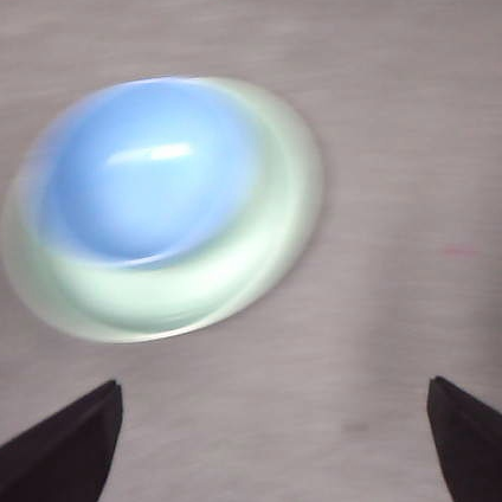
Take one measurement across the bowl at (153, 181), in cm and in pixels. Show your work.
Physical span ≈ 12.5 cm
Opposite edges: (142, 81), (142, 263)
Span in the image = 263 − 81 = 182 px
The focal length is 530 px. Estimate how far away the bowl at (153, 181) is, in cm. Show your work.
Distance from the camera = focal length × physical span / span in the image = 530 × 12.5 / 182 = 36.4 cm
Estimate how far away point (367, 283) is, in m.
0.354
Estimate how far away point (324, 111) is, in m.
0.411
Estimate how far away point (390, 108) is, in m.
0.406
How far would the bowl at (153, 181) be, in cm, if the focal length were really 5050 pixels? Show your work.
Distance from the camera = focal length × physical span / span in the image = 5050 × 12.5 / 182 = 346.8 cm
